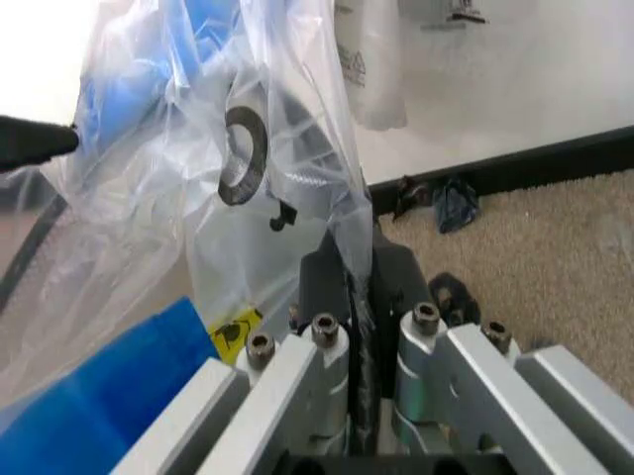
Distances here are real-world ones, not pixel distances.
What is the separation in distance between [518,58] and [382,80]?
6.84 inches

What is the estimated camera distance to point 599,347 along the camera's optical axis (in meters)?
0.34

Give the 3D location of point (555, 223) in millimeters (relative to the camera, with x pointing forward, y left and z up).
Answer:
(422, -325, 16)

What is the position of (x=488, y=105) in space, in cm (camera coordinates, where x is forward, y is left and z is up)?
(40.6, -22.6, 12.8)

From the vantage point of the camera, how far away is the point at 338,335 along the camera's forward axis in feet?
0.30

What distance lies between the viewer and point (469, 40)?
1.084 feet

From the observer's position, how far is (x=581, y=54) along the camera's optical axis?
14.05 inches

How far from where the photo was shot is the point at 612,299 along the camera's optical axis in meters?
0.36

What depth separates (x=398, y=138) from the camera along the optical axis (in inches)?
18.36

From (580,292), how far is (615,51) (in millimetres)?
206

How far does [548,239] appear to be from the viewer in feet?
1.36

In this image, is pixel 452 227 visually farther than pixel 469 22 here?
Yes

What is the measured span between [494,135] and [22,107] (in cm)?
88.6

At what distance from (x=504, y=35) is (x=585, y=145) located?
0.19 metres

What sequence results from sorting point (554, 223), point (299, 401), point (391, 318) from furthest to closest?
point (554, 223) > point (391, 318) > point (299, 401)

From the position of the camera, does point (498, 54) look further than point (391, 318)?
Yes

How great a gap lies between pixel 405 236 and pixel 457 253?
8.2 centimetres

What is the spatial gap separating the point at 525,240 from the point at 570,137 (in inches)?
4.54

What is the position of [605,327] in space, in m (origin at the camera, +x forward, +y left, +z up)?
(0.349, -0.325, -0.074)

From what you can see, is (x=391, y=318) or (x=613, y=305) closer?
(x=391, y=318)

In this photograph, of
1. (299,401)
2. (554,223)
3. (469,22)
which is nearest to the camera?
(299,401)

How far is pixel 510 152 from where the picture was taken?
44.5cm

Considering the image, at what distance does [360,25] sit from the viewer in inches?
12.35
